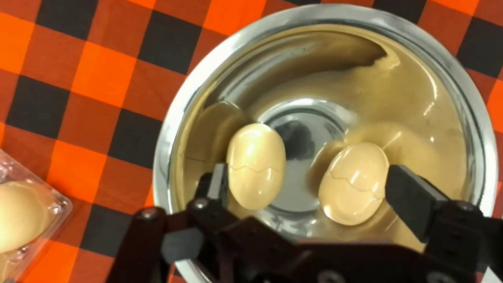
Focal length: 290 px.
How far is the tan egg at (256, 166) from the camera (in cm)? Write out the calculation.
Physical size ≈ 6.2 cm
Edges: (256, 123), (256, 209)
Apparent size = 209 - 123 = 86 px
Distance = focal length × physical size / apparent size = 290 × 6.2 / 86 = 20.9 cm
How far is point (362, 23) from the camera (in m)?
0.162
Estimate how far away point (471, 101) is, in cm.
16.7
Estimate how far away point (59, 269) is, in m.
0.244
